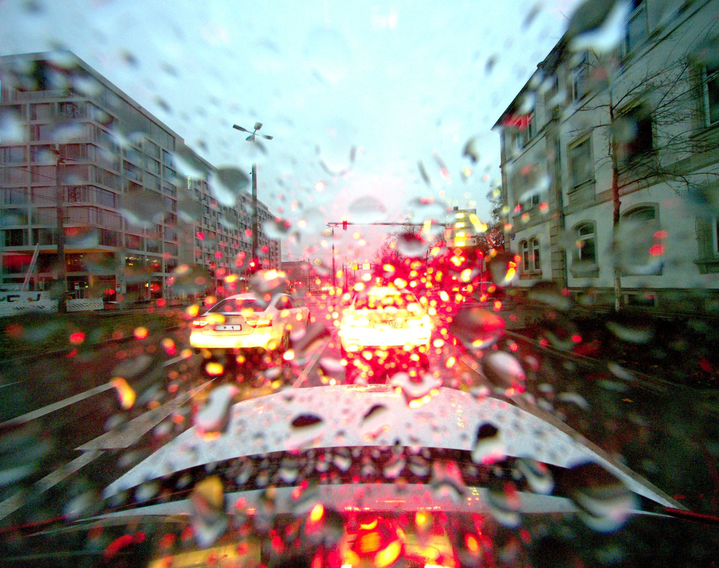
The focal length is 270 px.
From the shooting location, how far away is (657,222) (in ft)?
29.2

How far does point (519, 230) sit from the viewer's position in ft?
55.0

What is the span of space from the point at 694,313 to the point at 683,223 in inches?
106

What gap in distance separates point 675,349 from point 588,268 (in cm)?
828

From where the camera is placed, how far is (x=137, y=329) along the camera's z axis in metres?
9.61

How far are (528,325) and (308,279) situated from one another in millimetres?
43657

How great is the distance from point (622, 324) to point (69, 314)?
96.1ft

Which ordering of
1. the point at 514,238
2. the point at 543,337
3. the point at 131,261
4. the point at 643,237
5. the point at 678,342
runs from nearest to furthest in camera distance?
the point at 678,342, the point at 543,337, the point at 643,237, the point at 514,238, the point at 131,261

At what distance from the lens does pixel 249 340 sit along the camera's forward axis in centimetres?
516

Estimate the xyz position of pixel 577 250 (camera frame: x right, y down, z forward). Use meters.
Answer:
(9.92, -1.48, 12.50)

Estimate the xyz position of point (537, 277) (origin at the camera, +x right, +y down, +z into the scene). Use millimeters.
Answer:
(9758, -255, 15182)

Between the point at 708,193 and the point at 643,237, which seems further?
the point at 643,237

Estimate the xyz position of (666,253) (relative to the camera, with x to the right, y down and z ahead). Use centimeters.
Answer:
(975, -92, 870)

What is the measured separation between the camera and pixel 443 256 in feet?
54.4

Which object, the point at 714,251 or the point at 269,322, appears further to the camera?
the point at 714,251

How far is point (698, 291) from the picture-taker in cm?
786

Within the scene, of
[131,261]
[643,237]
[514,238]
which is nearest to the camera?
[643,237]

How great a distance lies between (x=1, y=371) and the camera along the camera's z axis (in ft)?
17.1

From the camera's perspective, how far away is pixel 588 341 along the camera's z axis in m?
5.60

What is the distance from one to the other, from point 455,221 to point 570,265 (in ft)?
20.3

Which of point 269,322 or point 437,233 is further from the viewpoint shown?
point 437,233

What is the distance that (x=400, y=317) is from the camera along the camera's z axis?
5027 mm

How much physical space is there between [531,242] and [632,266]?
6.14 m
